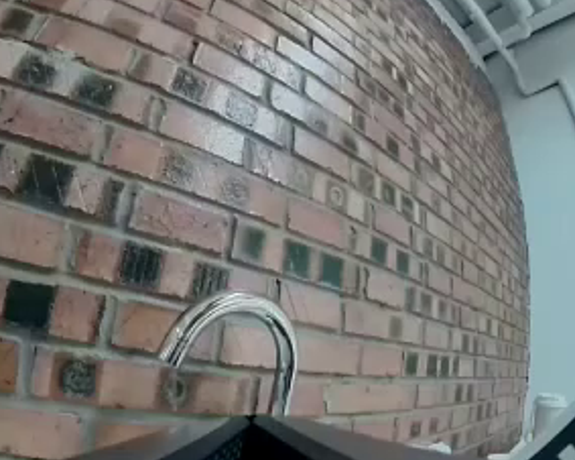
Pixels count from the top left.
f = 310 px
### camera to the surface at (175, 357) distance pls
In millimeters, please. A rough figure will do.
208 mm

### Find the distance between the faucet @ (236, 306) and the surface at (486, 212). In millimeters, please. A rough figure will do.
994 mm

### Which is closer to where the photo was taken from, the surface at (486, 212) or the faucet @ (236, 306)?
the faucet @ (236, 306)

### Please determine how far apart the surface at (161, 332) and the surface at (372, 422) are. In millimeters, please. A rough figure will do.
389 mm

### How far does the camera sit from the surface at (326, 371) in millimeters? A rough figure will do.
411 mm

### What distance is the surface at (372, 422) from the camera at in millimeters? A rough figure will do.
451 mm

### Give me the depth of the surface at (389, 424). In millimeters, please. A rough figure will do.
476 mm

